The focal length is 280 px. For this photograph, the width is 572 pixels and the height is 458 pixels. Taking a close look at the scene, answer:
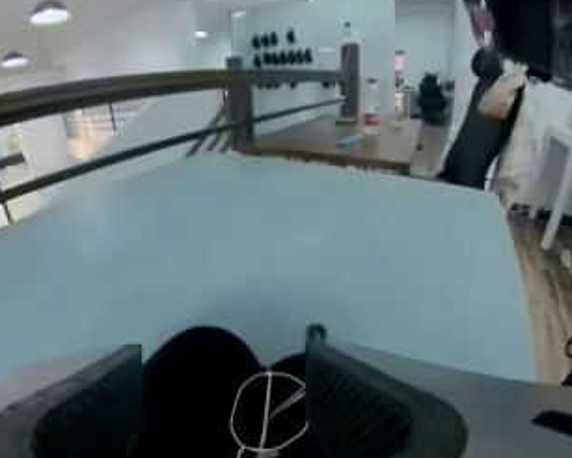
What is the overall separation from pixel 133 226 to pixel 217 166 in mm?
349

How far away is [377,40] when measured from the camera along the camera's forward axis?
3749mm

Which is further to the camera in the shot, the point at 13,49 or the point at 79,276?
the point at 13,49

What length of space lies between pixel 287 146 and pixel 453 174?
745mm

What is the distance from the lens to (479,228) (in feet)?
1.40

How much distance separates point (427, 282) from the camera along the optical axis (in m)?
0.33

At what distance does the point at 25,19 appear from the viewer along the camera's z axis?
10.549 ft

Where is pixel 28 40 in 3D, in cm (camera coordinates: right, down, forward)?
(-548.1, -422.0, 376.7)

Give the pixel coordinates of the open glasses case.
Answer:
[177, 414]

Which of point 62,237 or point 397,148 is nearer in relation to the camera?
point 62,237

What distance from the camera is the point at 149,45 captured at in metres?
3.54

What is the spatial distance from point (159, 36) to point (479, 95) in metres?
4.27

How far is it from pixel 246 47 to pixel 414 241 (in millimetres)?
5309

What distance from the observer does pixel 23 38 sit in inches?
142.87

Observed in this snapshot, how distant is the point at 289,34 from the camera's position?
13.524 feet

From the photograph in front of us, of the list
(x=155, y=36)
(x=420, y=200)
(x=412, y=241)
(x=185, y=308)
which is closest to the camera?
(x=185, y=308)

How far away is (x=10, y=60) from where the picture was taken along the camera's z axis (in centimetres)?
345.9

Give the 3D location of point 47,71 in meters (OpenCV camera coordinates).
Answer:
(-5.446, -3.727, 4.501)
